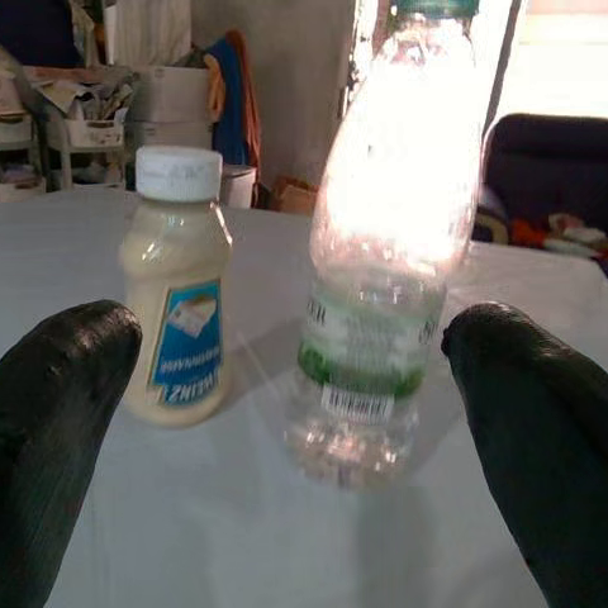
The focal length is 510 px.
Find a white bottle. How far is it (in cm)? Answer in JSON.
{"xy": [176, 247], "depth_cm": 22.9}
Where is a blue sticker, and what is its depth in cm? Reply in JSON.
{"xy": [188, 357], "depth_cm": 25.3}
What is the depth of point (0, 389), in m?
0.066
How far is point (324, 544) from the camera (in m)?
0.205
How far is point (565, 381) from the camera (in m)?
0.071
